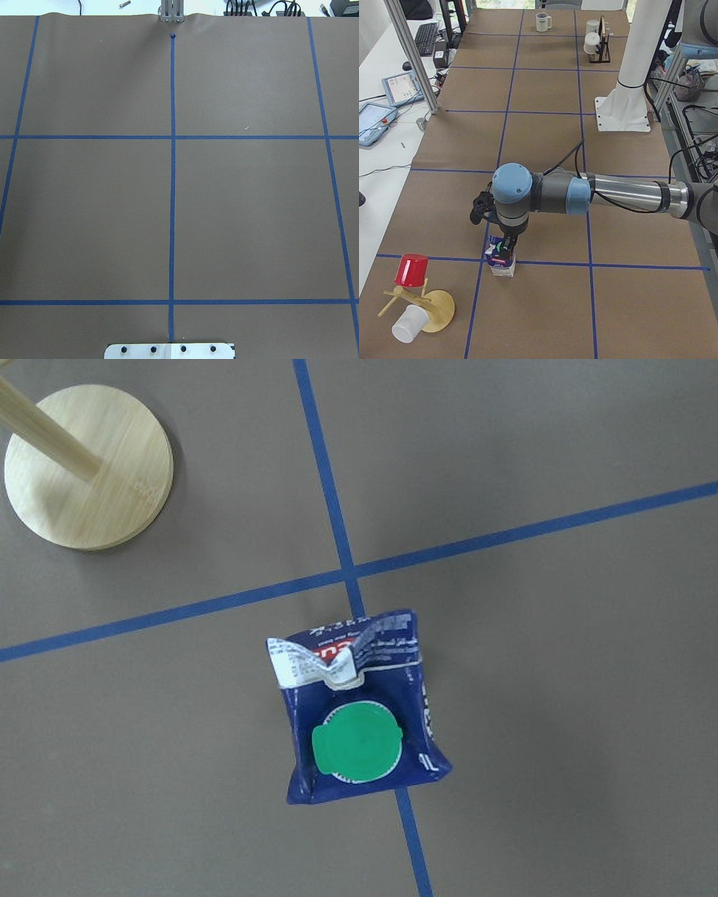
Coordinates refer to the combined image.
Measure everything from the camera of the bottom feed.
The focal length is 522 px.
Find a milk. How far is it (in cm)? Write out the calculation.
Location: (359, 706)
Edges: (291, 719), (425, 693)
Span in the image = √((425 - 291)² + (719 - 693)²) = 136 px
True span ≈ 5.5 cm
Depth = focal length × true span / span in the image = 522 × 5.5 / 136 = 21.1 cm
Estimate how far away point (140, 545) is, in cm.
40.3
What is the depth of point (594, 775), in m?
0.40
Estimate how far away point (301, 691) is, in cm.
20.5
